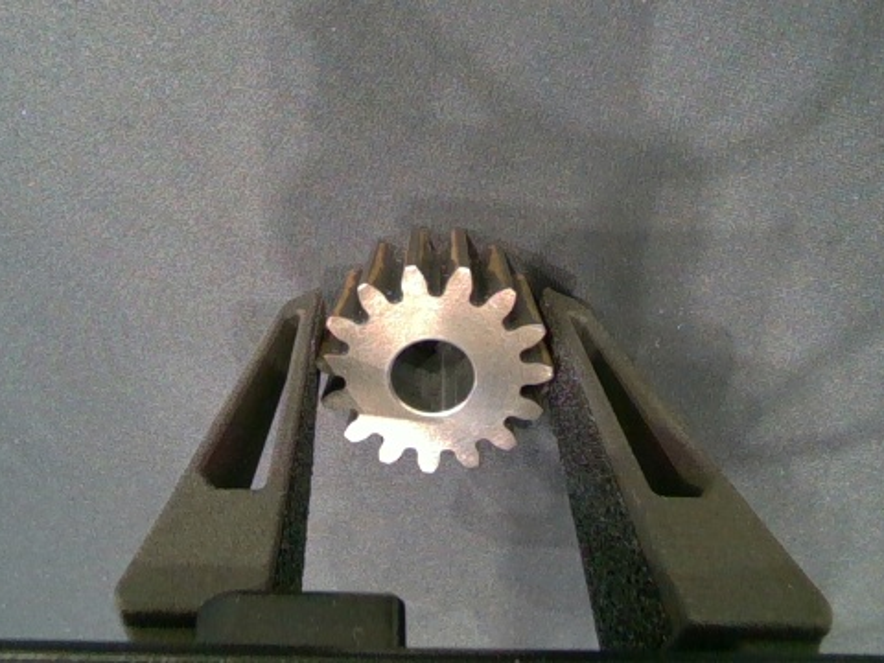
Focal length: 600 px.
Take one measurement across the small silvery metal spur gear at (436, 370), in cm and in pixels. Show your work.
Physical span ~ 4.3 cm
Edges: (424, 230), (444, 450)
Span in the image = sqrt((444 - 424)**2 + (450 - 230)**2) = 221 px
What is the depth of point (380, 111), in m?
0.108
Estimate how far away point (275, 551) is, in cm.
6.9
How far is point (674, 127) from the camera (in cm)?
10.4
